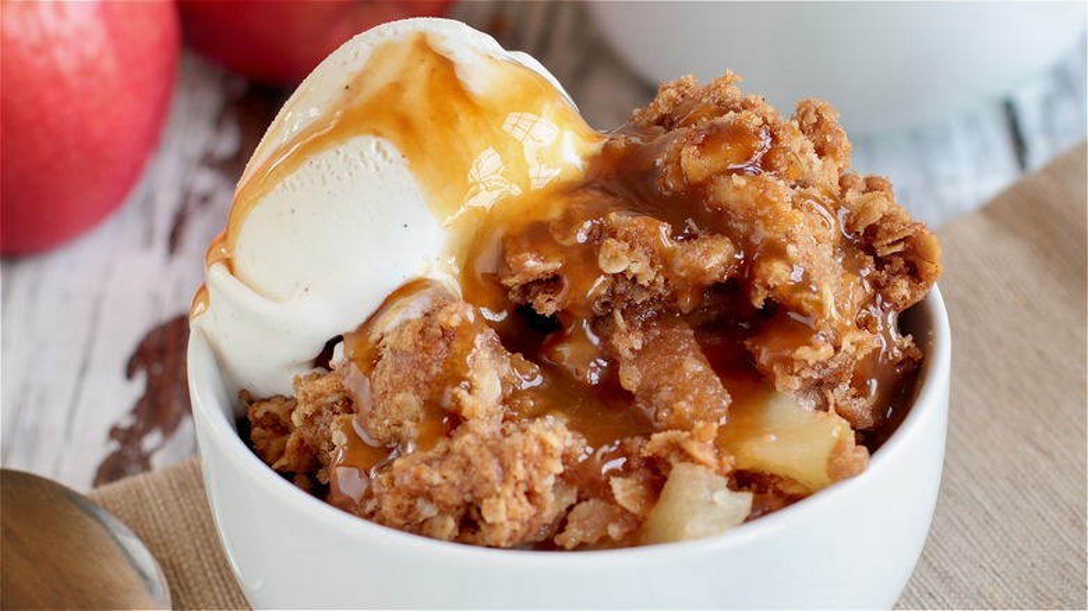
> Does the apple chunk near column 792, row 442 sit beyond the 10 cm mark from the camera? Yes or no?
yes
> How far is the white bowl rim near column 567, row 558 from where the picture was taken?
24.8 cm
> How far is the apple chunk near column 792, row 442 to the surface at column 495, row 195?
5.5 cm
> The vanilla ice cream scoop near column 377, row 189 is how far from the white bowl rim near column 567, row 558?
6.4 cm
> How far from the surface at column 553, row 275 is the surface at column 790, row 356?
3.5 cm
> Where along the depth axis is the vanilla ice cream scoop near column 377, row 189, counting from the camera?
27.9 cm
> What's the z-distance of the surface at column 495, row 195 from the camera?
28.0 cm
